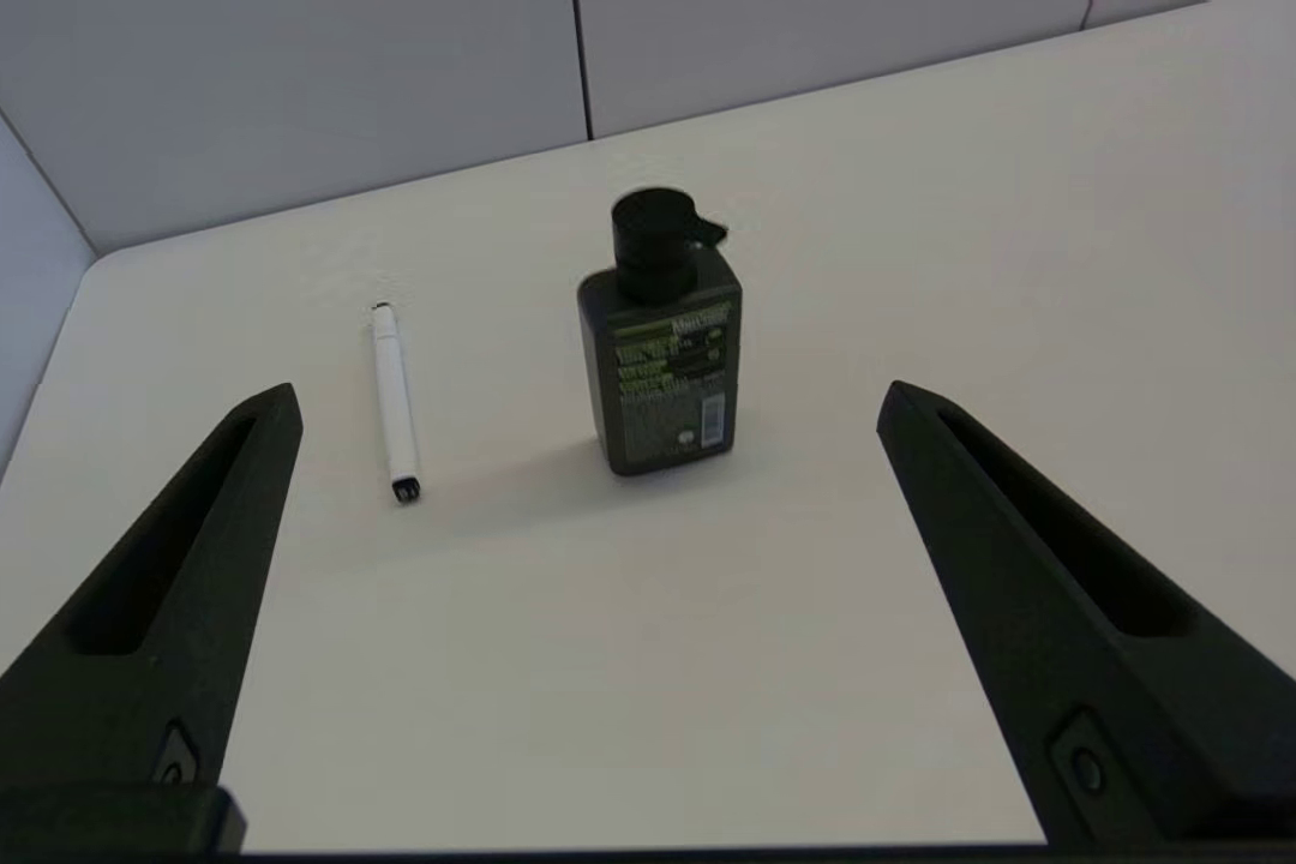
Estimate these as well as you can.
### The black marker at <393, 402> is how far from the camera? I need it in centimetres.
43.1 centimetres.

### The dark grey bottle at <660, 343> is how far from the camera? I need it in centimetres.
31.9 centimetres.

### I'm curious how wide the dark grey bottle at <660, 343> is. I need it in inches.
2.6 inches.

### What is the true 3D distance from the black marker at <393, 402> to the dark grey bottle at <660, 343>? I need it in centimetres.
17.4 centimetres.

